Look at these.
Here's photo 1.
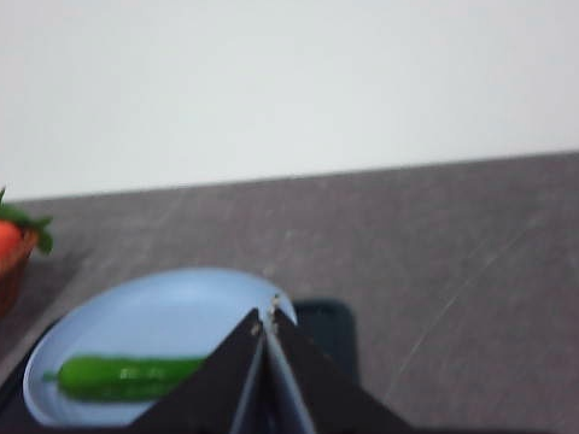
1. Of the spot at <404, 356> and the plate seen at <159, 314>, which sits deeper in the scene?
plate seen at <159, 314>
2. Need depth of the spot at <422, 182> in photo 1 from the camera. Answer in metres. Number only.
0.707
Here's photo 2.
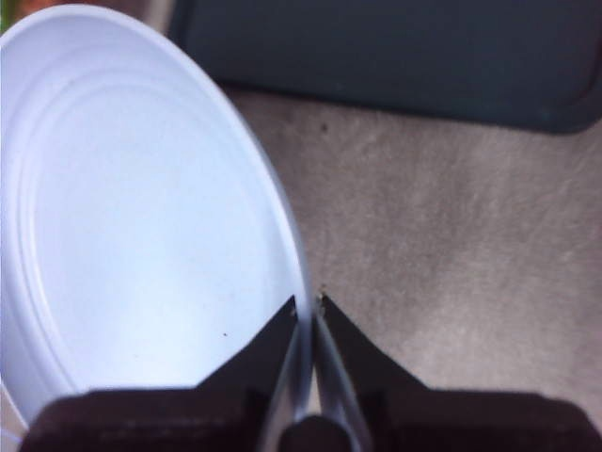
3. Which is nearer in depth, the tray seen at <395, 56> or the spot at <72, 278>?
spot at <72, 278>
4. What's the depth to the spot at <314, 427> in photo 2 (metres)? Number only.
0.074
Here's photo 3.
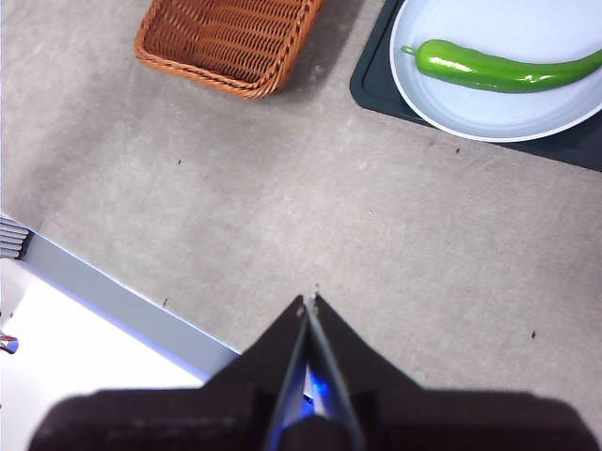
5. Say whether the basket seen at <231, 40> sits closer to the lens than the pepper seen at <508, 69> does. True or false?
False.
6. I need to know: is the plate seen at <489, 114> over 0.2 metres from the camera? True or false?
True.
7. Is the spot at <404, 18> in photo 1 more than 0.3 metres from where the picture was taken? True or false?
True.
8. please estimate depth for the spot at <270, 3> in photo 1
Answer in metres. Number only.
0.691
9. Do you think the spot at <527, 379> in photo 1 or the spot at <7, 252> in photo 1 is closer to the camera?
spot at <527, 379> in photo 1
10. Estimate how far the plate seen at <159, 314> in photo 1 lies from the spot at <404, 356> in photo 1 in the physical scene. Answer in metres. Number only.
0.210
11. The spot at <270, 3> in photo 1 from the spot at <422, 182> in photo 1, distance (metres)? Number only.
0.300
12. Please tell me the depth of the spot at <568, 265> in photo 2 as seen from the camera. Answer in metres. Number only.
0.209
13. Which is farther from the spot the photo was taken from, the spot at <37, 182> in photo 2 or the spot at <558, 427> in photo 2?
spot at <37, 182> in photo 2
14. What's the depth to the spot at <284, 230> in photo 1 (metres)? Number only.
0.621
